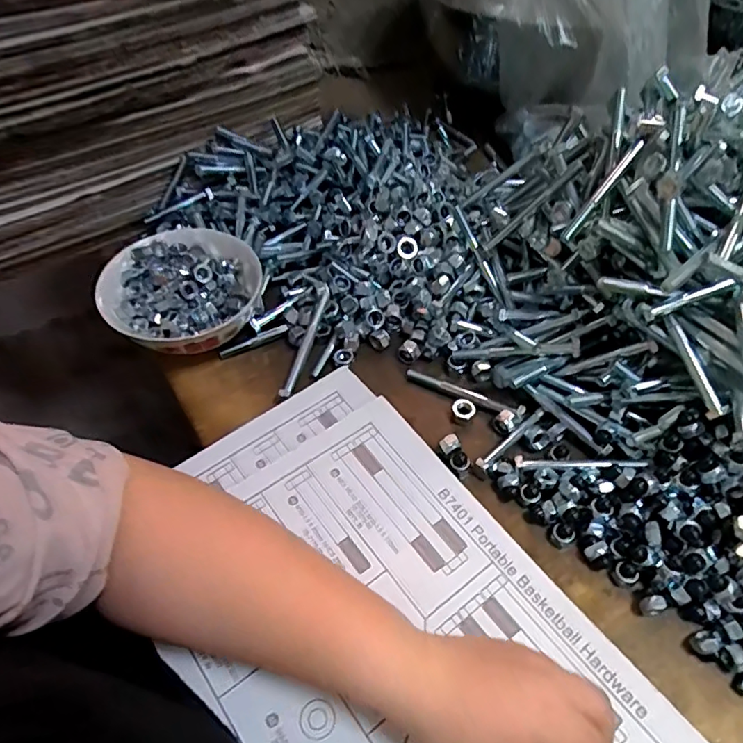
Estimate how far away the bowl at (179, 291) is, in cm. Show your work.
Endpoints: (94, 288), (264, 288)
True size: about 14.8 cm
Size in the image = 264 - 94 = 170 px
Focal length: about 540 px
Distance from the camera = focal length * true size / size in the image = 540 * 14.8 / 170 = 47.0 cm
